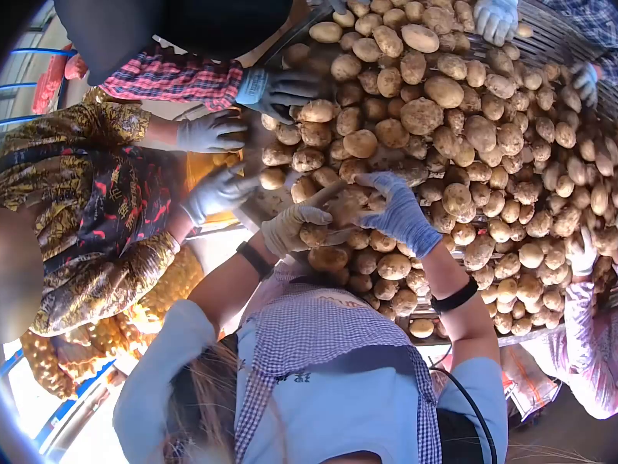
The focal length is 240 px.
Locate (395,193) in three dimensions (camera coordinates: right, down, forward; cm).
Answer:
(12.6, -5.7, 33.0)

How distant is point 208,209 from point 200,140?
0.511ft

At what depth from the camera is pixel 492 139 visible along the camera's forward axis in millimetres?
318

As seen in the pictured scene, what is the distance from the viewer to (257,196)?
22.72 inches

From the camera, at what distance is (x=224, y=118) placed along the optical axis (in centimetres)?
47.1

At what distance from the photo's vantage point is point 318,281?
50.8 centimetres

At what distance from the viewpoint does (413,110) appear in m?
0.337

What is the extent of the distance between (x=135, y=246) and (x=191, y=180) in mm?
255

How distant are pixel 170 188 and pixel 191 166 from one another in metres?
0.156

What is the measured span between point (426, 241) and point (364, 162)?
0.739 feet

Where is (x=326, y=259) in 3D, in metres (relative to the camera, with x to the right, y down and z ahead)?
(0.035, 0.055, 0.462)

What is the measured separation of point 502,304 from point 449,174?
35.8cm

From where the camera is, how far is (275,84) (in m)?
0.376

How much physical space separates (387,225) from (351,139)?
17.5 cm

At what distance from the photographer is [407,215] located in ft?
1.059

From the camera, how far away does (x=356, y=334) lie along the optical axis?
0.721 ft

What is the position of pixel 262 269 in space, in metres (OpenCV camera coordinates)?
(-0.077, 0.061, 0.387)

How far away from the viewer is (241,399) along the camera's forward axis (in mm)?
148
